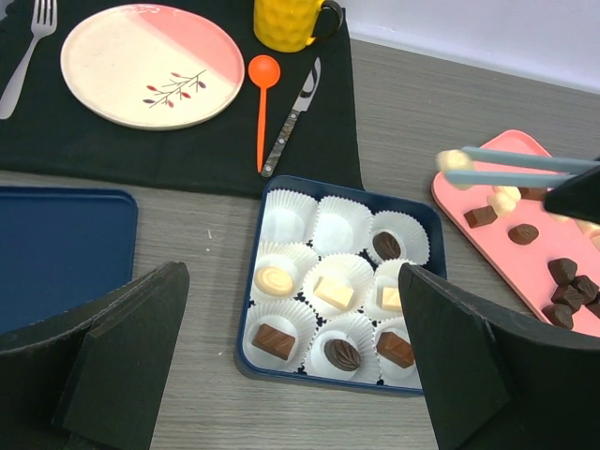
Operator: Moving the pink tray at pixel x=521, y=266 the greatest distance sideways to touch a side border, which border, right or left, would it touch?
A: left
B: right
Robot: A
Operator: Nudging the pink tray at pixel x=521, y=266 so it sits further from the image's vertical centre line means moving it which way, right or left?
A: right
B: left
Robot: A
